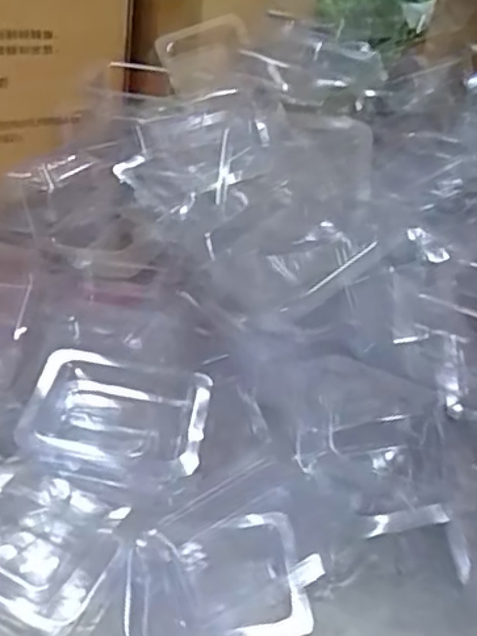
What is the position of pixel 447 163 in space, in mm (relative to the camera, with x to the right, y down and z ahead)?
(153, -114, 544)

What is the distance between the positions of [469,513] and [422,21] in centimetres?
40.9

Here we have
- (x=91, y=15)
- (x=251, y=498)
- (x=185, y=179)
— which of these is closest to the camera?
(x=251, y=498)

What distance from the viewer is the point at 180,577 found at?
0.387m

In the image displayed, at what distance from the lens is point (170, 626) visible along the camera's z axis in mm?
371

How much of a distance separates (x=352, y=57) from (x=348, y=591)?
0.377 meters

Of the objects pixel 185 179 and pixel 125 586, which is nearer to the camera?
pixel 125 586

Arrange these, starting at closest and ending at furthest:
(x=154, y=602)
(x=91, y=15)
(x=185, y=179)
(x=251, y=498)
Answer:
(x=154, y=602)
(x=251, y=498)
(x=185, y=179)
(x=91, y=15)

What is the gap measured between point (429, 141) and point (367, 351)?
0.186 metres

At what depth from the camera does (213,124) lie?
519 millimetres

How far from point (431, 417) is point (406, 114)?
0.258 m

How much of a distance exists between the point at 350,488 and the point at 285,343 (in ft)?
0.321

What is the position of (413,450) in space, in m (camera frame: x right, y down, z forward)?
(0.101, 0.076, 0.441)

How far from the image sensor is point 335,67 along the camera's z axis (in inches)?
21.70

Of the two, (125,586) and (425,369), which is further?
(425,369)

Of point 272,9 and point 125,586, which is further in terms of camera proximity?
point 272,9

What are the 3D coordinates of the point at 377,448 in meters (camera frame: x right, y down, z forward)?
(0.081, 0.076, 0.444)

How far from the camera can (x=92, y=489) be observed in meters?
0.432

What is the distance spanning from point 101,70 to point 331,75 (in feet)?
0.576

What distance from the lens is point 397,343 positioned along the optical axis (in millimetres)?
464

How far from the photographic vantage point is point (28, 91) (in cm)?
55.4

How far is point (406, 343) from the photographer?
46.2cm

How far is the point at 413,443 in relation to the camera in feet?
1.451
